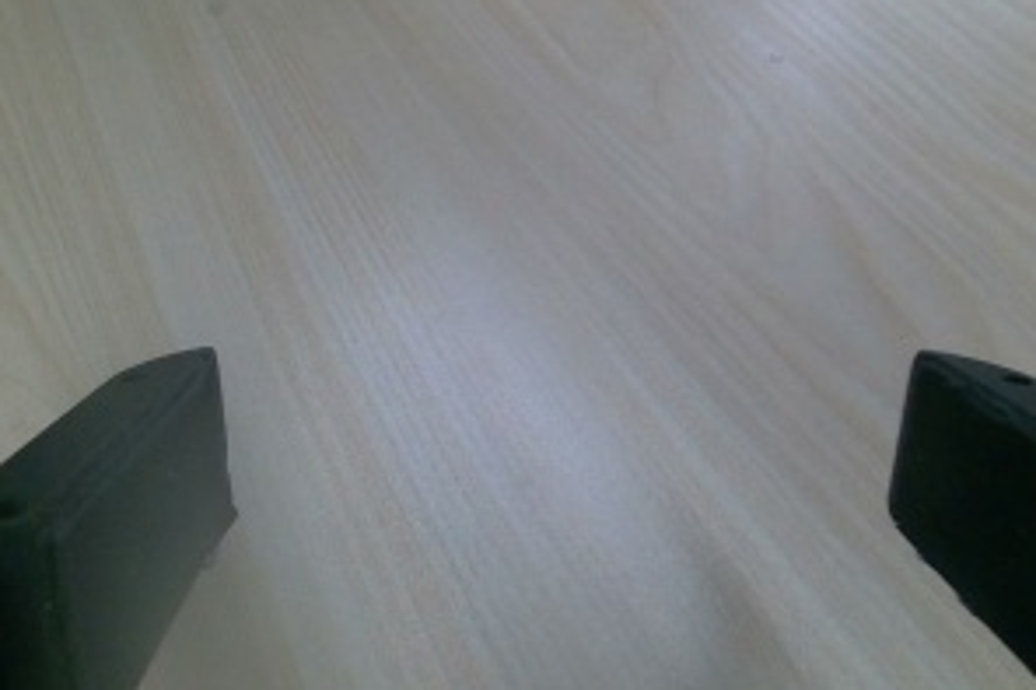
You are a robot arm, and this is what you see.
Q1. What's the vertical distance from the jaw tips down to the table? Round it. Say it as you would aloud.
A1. Four centimetres.

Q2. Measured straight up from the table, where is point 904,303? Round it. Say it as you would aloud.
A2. Zero centimetres.

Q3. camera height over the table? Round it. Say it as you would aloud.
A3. Fourteen centimetres.

